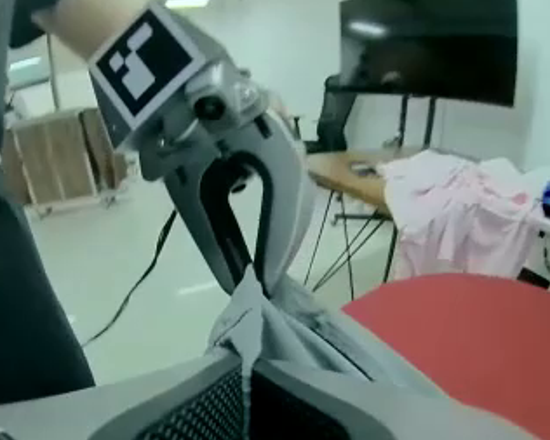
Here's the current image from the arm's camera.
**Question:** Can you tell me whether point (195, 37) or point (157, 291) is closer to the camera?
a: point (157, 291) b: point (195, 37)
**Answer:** b

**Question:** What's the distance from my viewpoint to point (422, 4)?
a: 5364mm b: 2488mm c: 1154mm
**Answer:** c

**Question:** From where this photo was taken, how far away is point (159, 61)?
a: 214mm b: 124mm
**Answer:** b

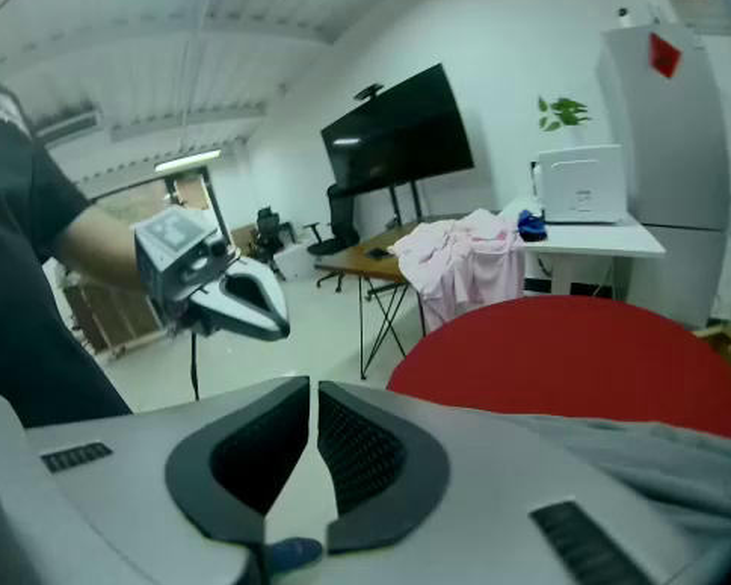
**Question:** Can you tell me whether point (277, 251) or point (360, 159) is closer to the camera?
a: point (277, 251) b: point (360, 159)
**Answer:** b

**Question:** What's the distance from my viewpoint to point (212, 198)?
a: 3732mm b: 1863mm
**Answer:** a

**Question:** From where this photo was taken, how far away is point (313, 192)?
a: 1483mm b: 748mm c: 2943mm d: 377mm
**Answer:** c

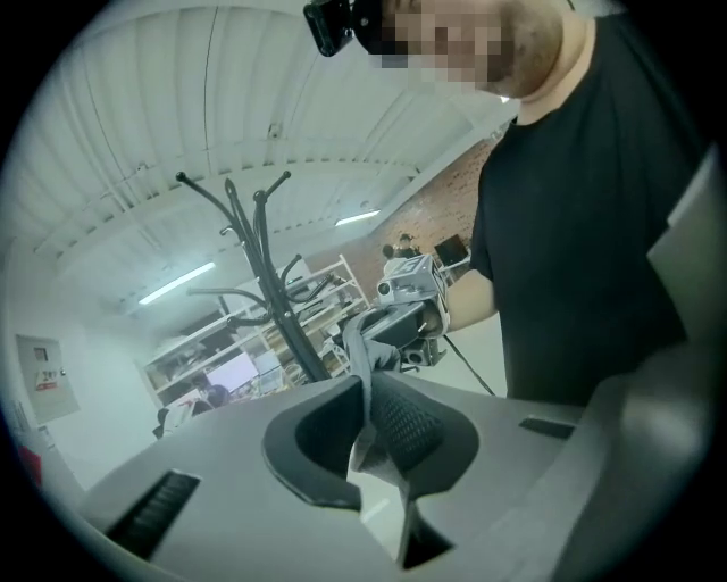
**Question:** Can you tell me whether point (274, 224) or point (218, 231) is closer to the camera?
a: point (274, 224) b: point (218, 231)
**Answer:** b

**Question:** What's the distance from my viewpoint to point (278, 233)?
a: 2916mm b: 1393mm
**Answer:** a

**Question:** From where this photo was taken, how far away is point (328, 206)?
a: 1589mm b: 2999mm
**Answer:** b

